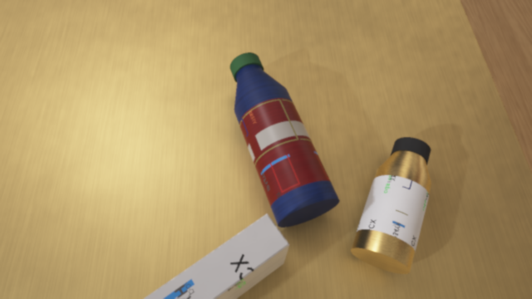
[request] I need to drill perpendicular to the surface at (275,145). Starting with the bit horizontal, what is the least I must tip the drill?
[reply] 71°
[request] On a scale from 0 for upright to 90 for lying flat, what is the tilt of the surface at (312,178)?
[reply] 73°
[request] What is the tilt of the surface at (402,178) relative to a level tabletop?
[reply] 13°
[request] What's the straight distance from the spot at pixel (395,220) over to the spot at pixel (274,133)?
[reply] 11.0 centimetres
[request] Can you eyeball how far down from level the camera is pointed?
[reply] 64°
